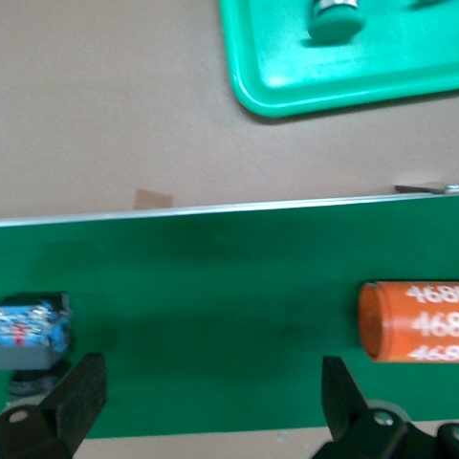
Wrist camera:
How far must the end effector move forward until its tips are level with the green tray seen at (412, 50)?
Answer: 12.3 cm.
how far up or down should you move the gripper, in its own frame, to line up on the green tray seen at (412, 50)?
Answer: 17.8 cm up.
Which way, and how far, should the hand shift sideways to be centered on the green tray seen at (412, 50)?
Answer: 13.7 cm to the right.
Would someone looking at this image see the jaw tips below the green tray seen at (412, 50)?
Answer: Yes.
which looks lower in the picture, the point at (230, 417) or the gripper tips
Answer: The point at (230, 417).
